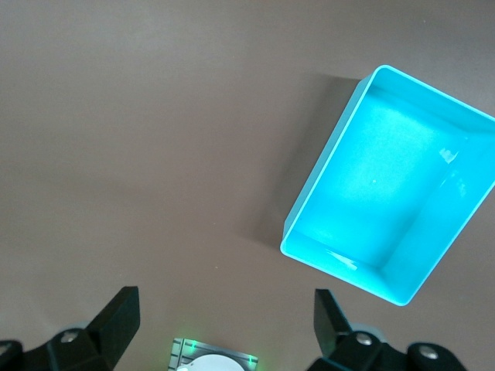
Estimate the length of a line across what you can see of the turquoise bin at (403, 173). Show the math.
Actual size: about 32.3 cm
Edge pixels: (347, 281), (446, 95)
Apparent size = sqrt((446 - 347)^2 + (281 - 95)^2) = 211 px
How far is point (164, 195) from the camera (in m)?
0.58
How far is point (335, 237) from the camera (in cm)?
58.6
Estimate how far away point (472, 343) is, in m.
0.62
